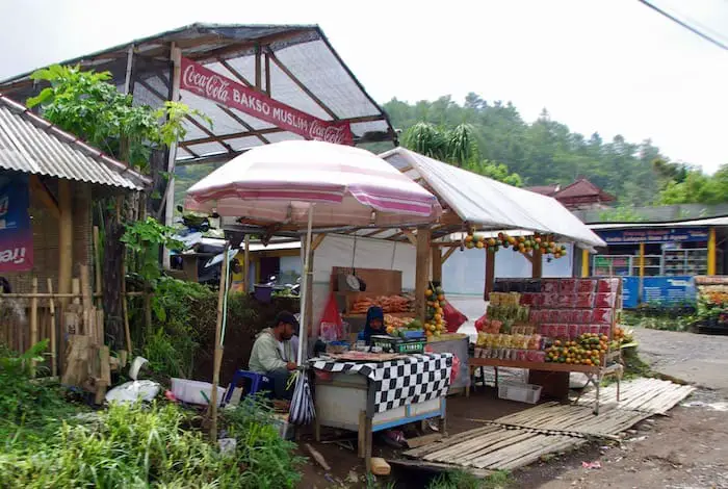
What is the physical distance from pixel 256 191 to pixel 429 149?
19749 millimetres

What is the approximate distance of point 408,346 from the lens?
274 inches

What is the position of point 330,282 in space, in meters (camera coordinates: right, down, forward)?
(-0.50, 0.57, 9.49)

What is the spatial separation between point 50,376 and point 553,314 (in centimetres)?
696

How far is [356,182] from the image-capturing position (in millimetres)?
5531

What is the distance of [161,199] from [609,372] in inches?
268

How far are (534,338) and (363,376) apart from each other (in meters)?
4.20

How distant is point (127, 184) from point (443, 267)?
13358mm

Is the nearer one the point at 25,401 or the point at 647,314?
the point at 25,401

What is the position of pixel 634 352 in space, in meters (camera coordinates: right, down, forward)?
(5.45, 2.17, 12.81)

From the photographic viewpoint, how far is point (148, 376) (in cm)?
674

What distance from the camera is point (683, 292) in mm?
19656

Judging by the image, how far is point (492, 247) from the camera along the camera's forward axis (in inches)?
383

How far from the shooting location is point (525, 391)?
9.48 meters

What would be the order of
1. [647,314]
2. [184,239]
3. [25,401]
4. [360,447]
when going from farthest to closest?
[647,314]
[184,239]
[360,447]
[25,401]

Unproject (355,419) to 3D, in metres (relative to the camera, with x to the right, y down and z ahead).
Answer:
(-0.09, 1.74, 6.32)

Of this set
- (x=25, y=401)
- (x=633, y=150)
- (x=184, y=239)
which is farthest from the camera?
(x=633, y=150)

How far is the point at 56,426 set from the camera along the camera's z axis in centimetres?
474

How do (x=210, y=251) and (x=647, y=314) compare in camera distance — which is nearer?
(x=210, y=251)

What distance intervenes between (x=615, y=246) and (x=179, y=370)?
1765cm

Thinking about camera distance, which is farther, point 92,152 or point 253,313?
point 253,313

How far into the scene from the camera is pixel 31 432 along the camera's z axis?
4582mm

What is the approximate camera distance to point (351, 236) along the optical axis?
32.7 feet
